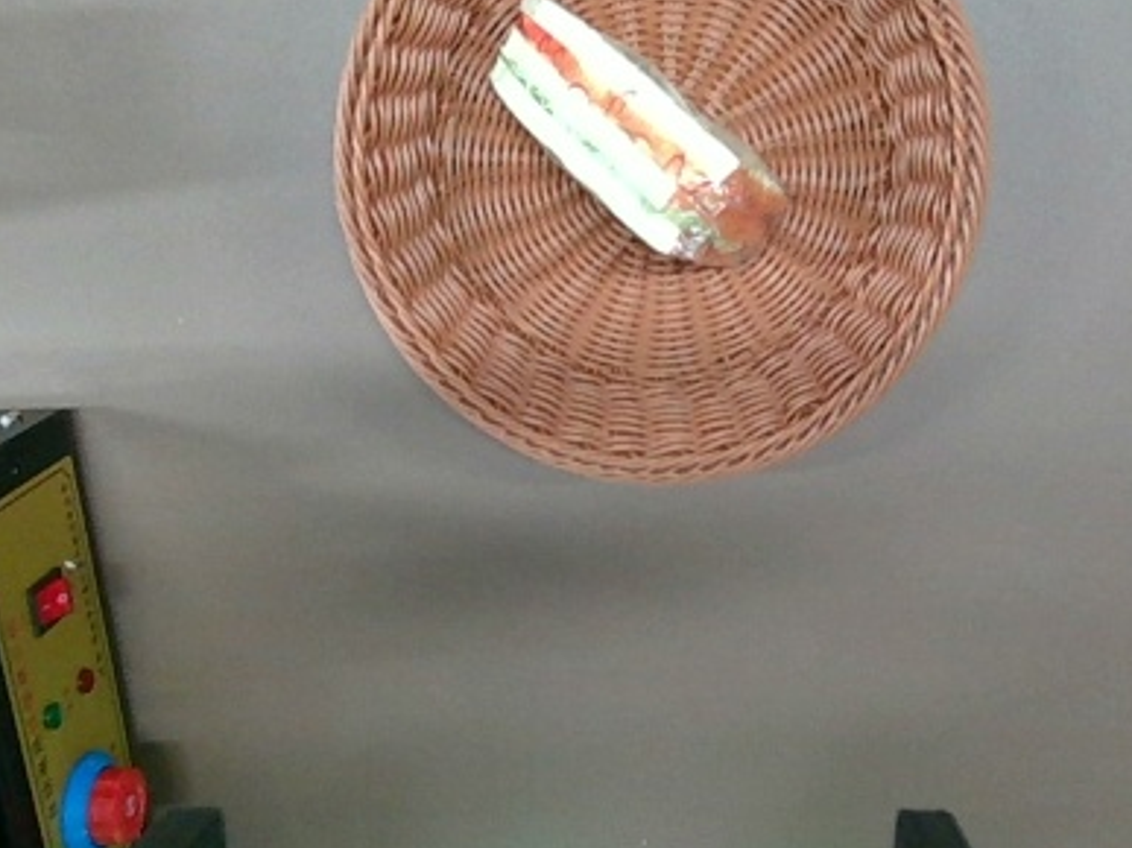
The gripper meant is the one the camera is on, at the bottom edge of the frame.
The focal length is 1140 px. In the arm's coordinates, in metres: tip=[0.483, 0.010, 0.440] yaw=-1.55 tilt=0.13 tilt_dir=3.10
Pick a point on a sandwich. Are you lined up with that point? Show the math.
Sandwich: at (636, 130)
Where the gripper would land: (630, 325)
Offset right in the image ~ 0.006 m
Offset up in the image ~ 0.095 m
Image right, in the arm's axes = (cos(yaw), sin(yaw)) = (cos(-1.55), sin(-1.55)) = (0.021, -1.000)
Image up, in the arm's axes = (-sin(yaw), cos(yaw)) = (1.000, 0.021)
Move = offset right * image right + offset up * image up = 0.006 * (0.021, -1.000) + 0.095 * (1.000, 0.021) = (0.095, -0.004) m
Goal = tip + move = (0.483, 0.010) + (0.095, -0.004) = (0.578, 0.006) m
Length of the move = sqrt(0.095**2 + (-0.004)**2) = 0.095 m
Lined up (within 0.02 m)? 0.095 >= 0.02, so no
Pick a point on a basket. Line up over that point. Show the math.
Basket: at (878, 349)
Where the gripper would land: (630, 325)
Offset right in the image ~ 0.119 m
Offset up in the image ~ -0.007 m
Image right, in the arm's axes = (cos(yaw), sin(yaw)) = (cos(-1.55), sin(-1.55)) = (0.021, -1.000)
Image up, in the arm's axes = (-sin(yaw), cos(yaw)) = (1.000, 0.021)
Move = offset right * image right + offset up * image up = 0.119 * (0.021, -1.000) + (-0.007) * (1.000, 0.021) = (-0.005, -0.119) m
Goal = tip + move = (0.483, 0.010) + (-0.005, -0.119) = (0.478, -0.109) m
Length of the move = sqrt((-0.005)**2 + (-0.119)**2) = 0.119 m
Lined up to begin with (within 0.02 m)? 0.119 >= 0.02, so no
